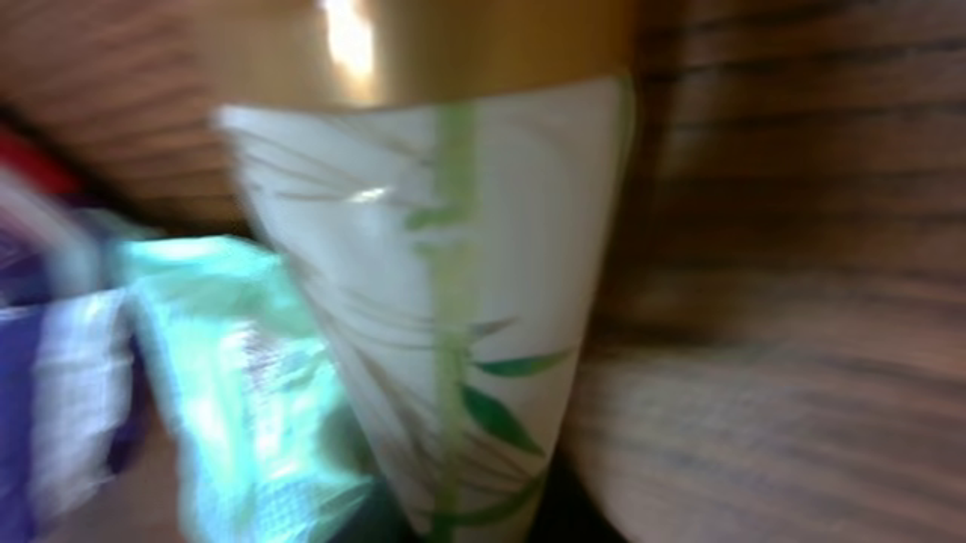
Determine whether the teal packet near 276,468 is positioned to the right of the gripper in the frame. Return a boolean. false
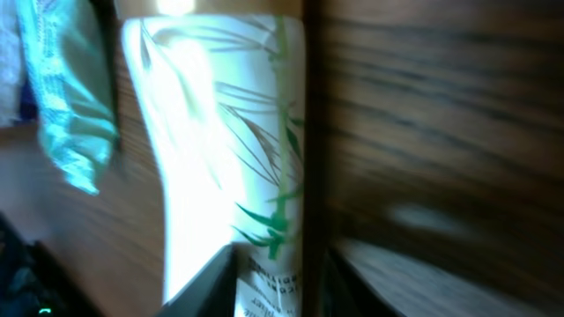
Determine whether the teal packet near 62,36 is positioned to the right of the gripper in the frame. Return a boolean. false
